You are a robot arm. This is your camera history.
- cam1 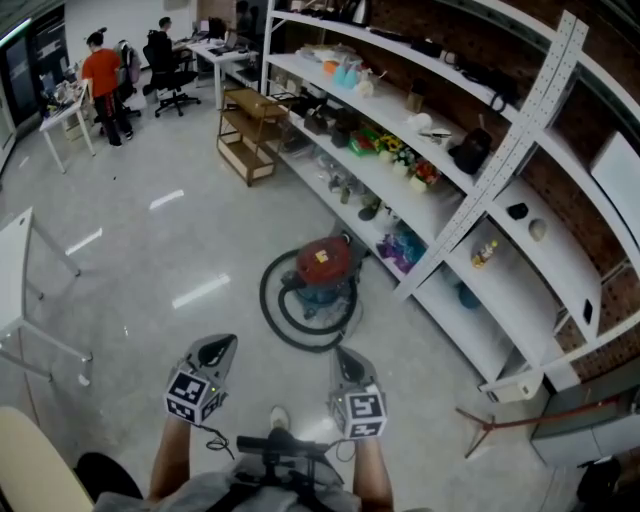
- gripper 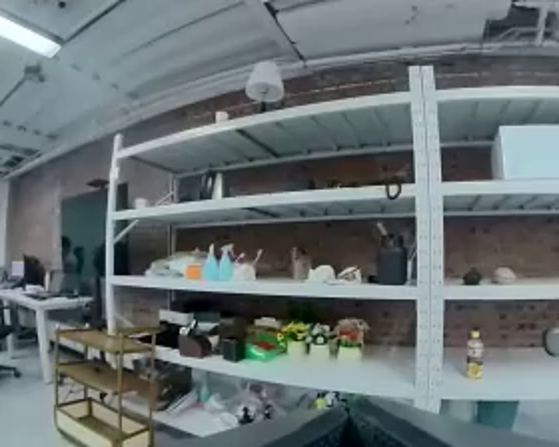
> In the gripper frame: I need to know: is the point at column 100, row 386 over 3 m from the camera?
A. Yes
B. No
B
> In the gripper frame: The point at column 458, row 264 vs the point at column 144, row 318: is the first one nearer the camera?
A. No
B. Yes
B
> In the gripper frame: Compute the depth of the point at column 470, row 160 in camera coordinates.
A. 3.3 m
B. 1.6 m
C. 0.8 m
B
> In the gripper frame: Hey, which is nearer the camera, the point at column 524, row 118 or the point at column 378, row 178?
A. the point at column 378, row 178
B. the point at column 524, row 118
B
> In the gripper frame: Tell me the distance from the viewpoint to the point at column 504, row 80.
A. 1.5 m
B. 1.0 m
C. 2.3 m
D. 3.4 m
A
